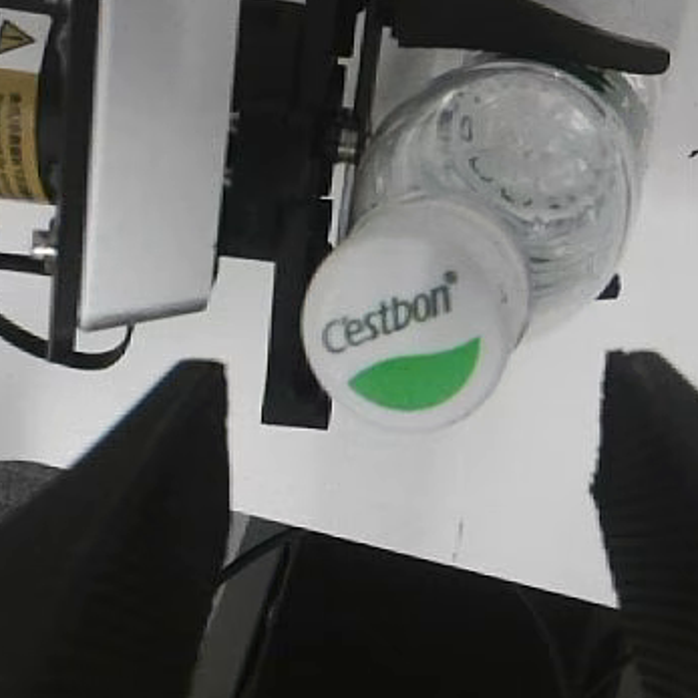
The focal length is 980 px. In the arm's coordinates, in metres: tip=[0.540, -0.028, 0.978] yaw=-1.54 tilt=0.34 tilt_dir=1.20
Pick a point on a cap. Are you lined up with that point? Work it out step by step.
Cap: pixel (405, 330)
Where the gripper would land: (460, 356)
Gap right in the image ≈ -0.008 m
Gap up in the image ≈ 0.002 m
Image right, in the arm's axes = (cos(yaw), sin(yaw)) = (cos(-1.54), sin(-1.54)) = (0.031, -1.000)
Image up, in the arm's axes = (-sin(yaw), cos(yaw)) = (1.000, 0.031)
Move = gap right × image right + gap up × image up = -0.008 × (0.031, -1.000) + 0.002 × (1.000, 0.031) = (0.002, 0.008) m
New position = tip + move = (0.540, -0.028) + (0.002, 0.008) = (0.542, -0.020) m
Distance to move = √(0.002² + 0.008²) = 0.008 m
Lined up (within 0.02 m)? 0.008 < 0.02, so yes
